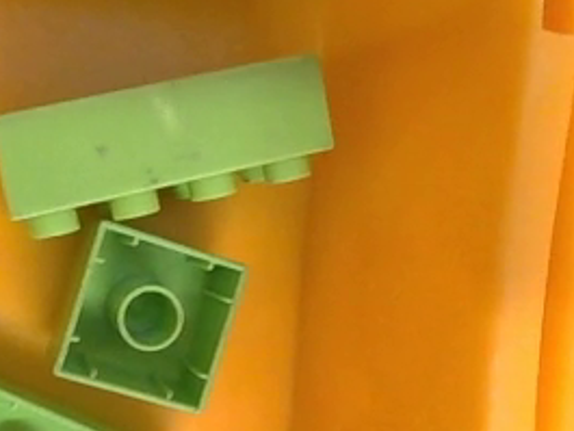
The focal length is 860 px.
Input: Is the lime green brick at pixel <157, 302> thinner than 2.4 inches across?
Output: Yes.
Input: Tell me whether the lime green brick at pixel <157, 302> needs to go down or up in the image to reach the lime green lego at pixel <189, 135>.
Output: up
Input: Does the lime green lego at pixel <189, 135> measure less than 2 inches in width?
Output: Yes.
